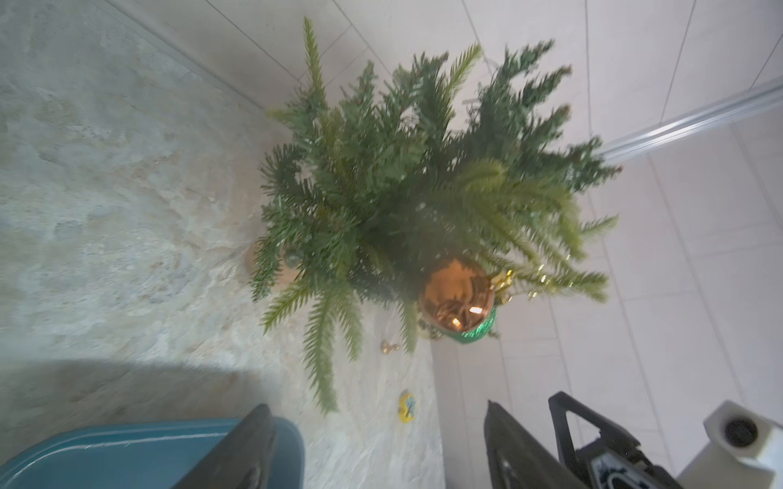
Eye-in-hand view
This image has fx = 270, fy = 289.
Estimate the left/right move needed to align the gripper with the gold ball. 0.055 m to the right
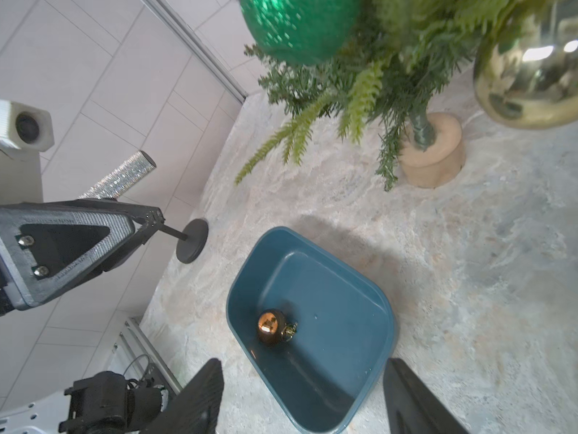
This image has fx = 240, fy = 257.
Estimate the left/right move needed to align the gripper with the shiny pale gold ball ornament at [569, 53]. 0.100 m to the right
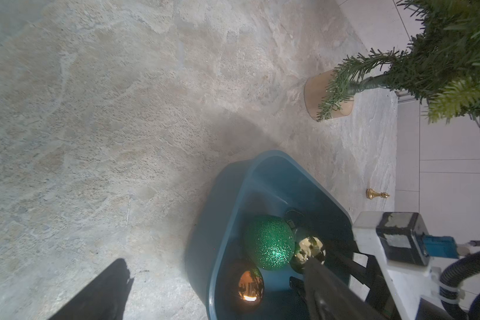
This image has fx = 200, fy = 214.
Estimate the left/right move needed to align the gripper with the glittery green bauble. 0.055 m to the right
